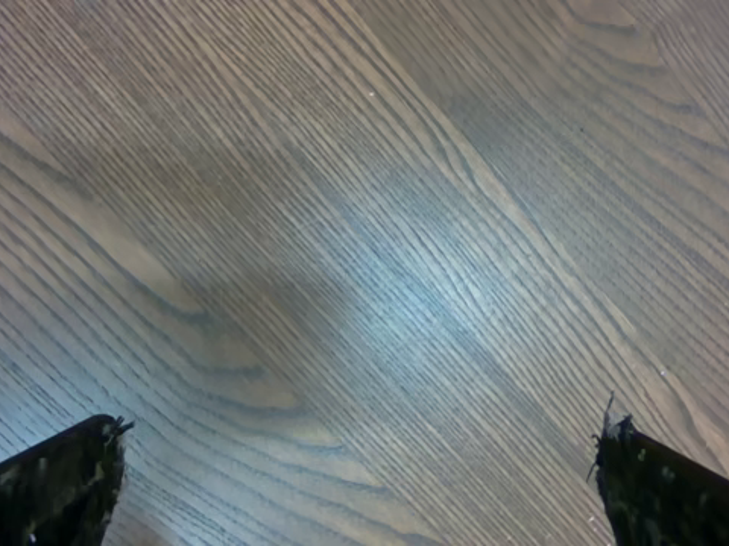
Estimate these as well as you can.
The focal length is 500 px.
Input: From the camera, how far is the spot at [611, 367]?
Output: Maybe 28.3 centimetres.
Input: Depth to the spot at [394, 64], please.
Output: Depth: 26.1 centimetres.
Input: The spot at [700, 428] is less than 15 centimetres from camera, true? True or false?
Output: false
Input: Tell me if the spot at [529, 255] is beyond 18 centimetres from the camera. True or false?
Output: true
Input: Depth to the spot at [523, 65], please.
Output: It's roughly 27.2 centimetres from the lens.
